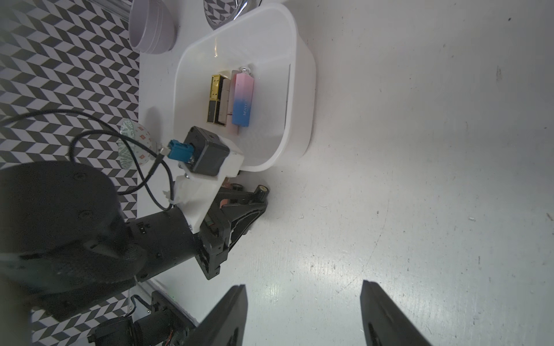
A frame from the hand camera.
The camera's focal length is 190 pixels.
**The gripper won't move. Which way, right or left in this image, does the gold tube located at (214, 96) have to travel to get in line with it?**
right

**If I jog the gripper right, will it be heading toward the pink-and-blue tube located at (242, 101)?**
nope

